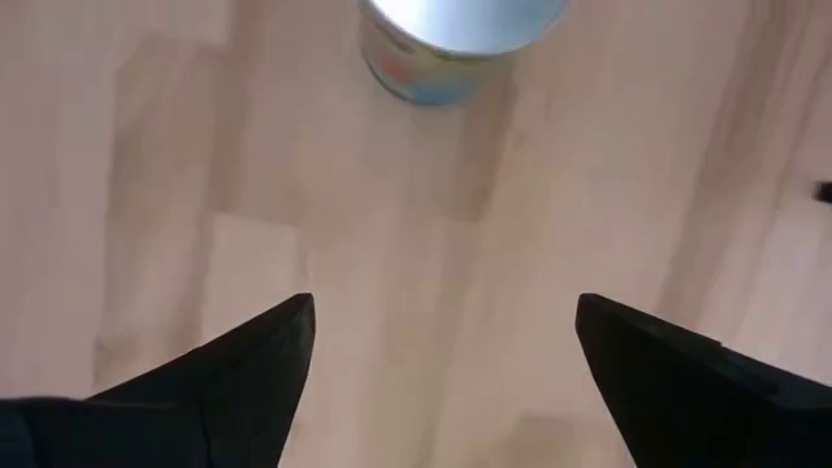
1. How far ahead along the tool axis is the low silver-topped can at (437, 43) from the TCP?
Approximately 1 in
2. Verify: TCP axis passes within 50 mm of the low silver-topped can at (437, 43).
Nope
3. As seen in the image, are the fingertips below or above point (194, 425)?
Above
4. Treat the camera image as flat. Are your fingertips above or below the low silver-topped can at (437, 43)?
Below
